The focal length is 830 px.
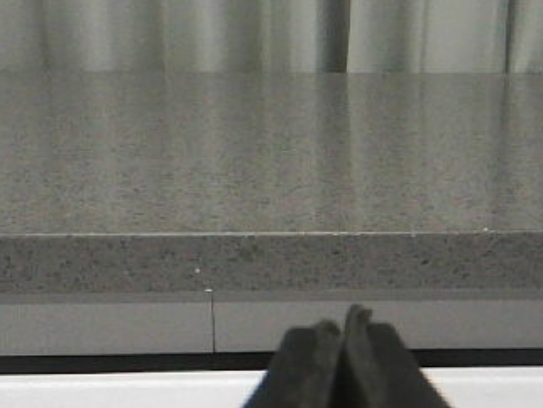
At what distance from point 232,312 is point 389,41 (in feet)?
2.12

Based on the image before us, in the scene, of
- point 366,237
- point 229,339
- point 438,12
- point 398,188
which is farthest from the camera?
point 438,12

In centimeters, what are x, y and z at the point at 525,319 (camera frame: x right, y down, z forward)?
(16.6, 7.5, 53.3)

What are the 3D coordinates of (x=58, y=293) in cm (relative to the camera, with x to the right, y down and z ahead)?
(-13.2, 5.6, 53.3)

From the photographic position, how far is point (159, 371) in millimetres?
553

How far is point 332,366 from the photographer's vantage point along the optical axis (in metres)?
0.11

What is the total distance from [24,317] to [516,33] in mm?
771

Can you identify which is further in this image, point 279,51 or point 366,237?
point 279,51

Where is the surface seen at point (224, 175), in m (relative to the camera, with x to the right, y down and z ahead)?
(-0.036, -0.022, 0.643)

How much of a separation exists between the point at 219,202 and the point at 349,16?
57.3 centimetres

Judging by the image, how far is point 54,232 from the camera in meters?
0.53

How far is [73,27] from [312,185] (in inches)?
23.63

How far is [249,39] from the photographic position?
43.66 inches

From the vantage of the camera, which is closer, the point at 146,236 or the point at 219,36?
the point at 146,236

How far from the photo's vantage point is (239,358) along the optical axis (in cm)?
55.8

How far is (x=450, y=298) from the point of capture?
0.52 meters

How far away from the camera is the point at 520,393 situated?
0.51 metres

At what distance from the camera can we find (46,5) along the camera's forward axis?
1.11 meters

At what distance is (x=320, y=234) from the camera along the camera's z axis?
0.51 m

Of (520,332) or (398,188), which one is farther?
(398,188)

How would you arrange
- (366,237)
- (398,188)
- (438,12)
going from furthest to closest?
1. (438,12)
2. (398,188)
3. (366,237)

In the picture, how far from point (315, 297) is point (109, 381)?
14.2 centimetres

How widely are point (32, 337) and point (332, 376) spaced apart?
1.584 feet
